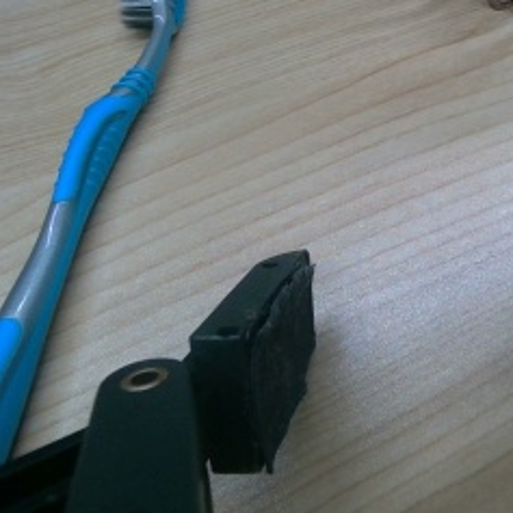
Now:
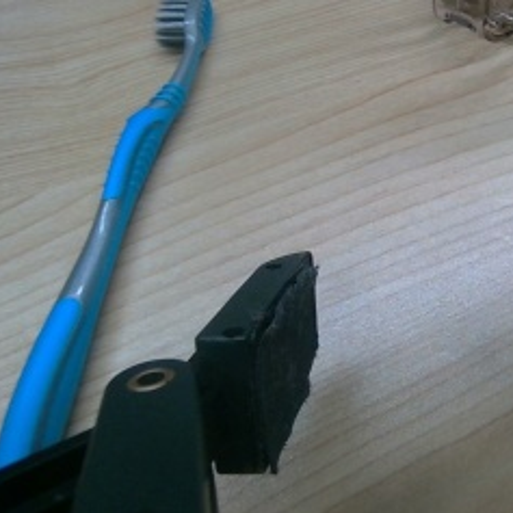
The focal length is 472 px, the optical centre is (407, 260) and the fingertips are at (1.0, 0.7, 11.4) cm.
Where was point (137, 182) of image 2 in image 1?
[95, 182]
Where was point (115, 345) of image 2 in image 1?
[67, 370]
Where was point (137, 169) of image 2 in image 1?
[94, 167]
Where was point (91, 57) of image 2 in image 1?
[53, 44]
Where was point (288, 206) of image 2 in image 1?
[269, 203]
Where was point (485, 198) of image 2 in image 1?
[493, 187]
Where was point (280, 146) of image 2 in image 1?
[259, 135]
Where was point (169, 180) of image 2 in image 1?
[134, 178]
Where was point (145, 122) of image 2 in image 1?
[105, 112]
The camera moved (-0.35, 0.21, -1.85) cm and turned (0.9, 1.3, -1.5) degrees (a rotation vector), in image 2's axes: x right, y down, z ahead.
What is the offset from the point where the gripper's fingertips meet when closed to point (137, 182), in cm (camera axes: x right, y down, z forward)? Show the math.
Same point in image 1: (95, 182)
Lens distortion: small
Without the rotation = (95, 182) rotated by (-0.9, -1.3, 1.5) degrees = (82, 180)
Parallax in x = 82 − 137 = -55 px
Pixels from centre = 82 − 407 = -325 px
Depth = (focal length × move right − pixels from centre × move ahead) ÷ parallax = (472 × (-0.35) − (-325) × (-1.85)) ÷ (-55) = (-165.2 − 601.25) ÷ (-55) = -766.45 ÷ (-55) = 13.9 cm
Right of the camera = (x − centre x) × depth ÷ focal length = (137 − 407) × 13.9 ÷ 472 = -8.0 cm
Down from the camera = (y − centre y) × depth ÷ focal length = (182 − 260) × 13.9 ÷ 472 = -2.3 cm
Offset = (right, down, depth) − fingertips = (-8.0, -2.3, 13.9) − (1.0, 0.7, 11.4) = (-9.0, -3.0, 2.5) cm
Between the fingers? no
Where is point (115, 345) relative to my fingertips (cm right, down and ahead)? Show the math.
Same point in image 1: (67, 370)
Lens distortion: small
Without the rotation = (67, 370) rotated by (-0.9, -1.3, 1.5) degrees = (46, 371)
Parallax in x = 46 − 115 = -69 px
Pixels from centre = 46 − 407 = -361 px
Depth = (focal length × move right − pixels from centre × move ahead) ÷ parallax = (472 × (-0.35) − (-361) × (-1.85)) ÷ (-69) = (-165.2 − 667.85) ÷ (-69) = -833.05 ÷ (-69) = 12.1 cm
Right of the camera = (x − centre x) × depth ÷ focal length = (115 − 407) × 12.1 ÷ 472 = -7.5 cm
Down from the camera = (y − centre y) × depth ÷ focal length = (345 − 260) × 12.1 ÷ 472 = 2.2 cm
Offset = (right, down, depth) − fingertips = (-7.5, 2.2, 12.1) − (1.0, 0.7, 11.4) = (-8.5, 1.5, 0.7) cm
Between the fingers? no
